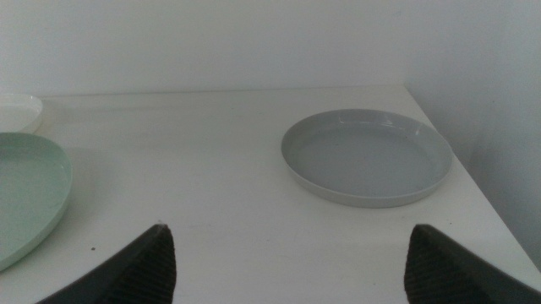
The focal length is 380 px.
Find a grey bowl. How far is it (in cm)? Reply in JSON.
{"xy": [365, 156], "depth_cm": 44.0}
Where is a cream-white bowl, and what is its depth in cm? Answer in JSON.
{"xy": [17, 111], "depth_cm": 55.5}
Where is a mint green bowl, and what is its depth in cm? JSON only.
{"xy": [25, 198], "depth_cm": 38.8}
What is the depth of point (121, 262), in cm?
9.1
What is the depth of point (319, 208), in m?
0.372
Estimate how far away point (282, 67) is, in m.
0.606
